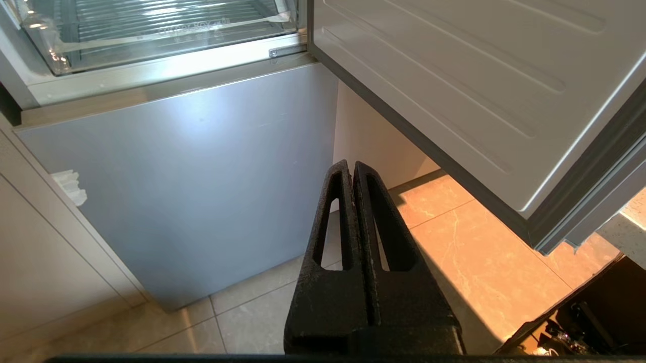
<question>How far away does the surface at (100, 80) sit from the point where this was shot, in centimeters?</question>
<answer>59.5 cm</answer>
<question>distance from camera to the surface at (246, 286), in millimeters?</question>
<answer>1195 mm</answer>
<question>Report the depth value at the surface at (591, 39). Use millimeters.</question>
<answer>254 mm</answer>
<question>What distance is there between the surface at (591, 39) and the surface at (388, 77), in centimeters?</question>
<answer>27.2 cm</answer>
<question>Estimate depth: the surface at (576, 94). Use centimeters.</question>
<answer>27.9 cm</answer>
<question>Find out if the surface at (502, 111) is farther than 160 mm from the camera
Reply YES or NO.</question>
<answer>YES</answer>
